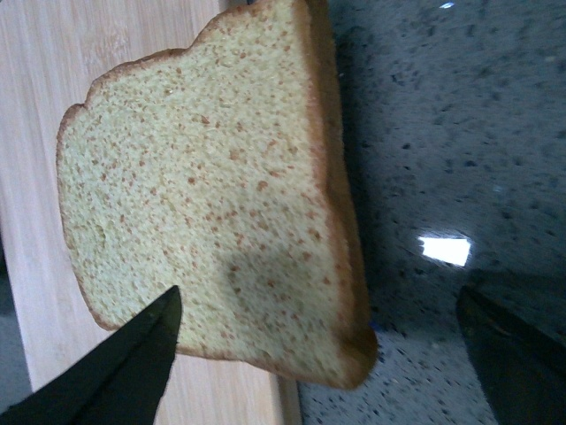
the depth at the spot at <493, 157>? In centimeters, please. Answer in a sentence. The camera sees the spot at <493, 157> at a depth of 9.2 cm.
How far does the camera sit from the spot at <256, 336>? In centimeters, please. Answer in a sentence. Relative to the camera, the spot at <256, 336> sits at a depth of 10.6 cm.
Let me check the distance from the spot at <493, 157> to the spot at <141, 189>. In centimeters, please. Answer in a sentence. Going straight from the spot at <493, 157> to the spot at <141, 189> covers 11.2 cm.
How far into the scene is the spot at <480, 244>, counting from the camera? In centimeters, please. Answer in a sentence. The spot at <480, 244> is at a depth of 9.6 cm.
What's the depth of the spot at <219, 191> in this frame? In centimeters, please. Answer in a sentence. The distance between the lens and the spot at <219, 191> is 10.6 cm.
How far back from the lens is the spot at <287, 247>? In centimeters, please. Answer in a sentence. The estimated depth of the spot at <287, 247> from the camera is 9.6 cm.
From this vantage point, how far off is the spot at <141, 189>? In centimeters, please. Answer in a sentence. The distance between the lens and the spot at <141, 189> is 12.7 cm.
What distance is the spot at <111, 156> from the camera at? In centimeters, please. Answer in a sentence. From where the picture was taken, the spot at <111, 156> is about 13.5 cm away.
